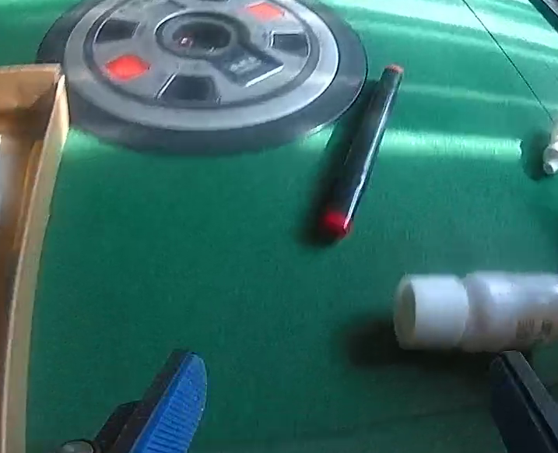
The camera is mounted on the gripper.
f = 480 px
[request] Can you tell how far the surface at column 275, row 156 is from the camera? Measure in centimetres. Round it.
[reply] Around 26 cm.
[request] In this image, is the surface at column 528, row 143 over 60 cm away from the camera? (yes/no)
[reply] no
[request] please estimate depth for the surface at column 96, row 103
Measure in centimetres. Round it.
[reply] 26 cm from the camera.
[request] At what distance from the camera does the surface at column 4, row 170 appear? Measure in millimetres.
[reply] It's 216 mm away.
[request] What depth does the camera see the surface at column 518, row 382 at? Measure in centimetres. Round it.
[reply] 9 cm, roughly.
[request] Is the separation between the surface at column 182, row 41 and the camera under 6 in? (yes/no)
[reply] no
